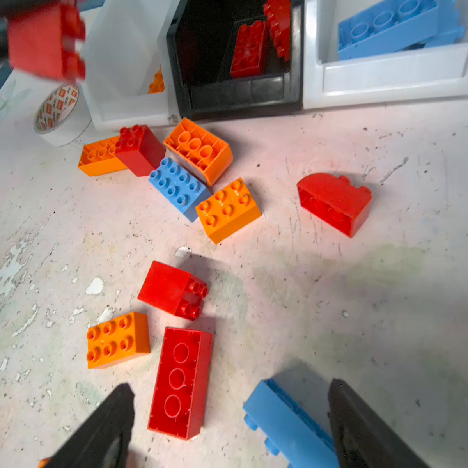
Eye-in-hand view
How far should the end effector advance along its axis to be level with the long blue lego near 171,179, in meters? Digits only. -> 0.195
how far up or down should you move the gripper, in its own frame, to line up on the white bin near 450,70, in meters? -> up by 0.106
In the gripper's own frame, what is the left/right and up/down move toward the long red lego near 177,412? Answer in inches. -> left by 1.3, down by 3.5
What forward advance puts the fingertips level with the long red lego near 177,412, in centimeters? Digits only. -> 5.0
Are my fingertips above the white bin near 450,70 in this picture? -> no
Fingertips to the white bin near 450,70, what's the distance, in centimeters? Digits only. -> 24.2
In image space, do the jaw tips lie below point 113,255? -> yes
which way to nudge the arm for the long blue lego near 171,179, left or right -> left
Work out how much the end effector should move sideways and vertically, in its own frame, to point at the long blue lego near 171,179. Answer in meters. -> left by 0.053, up by 0.024
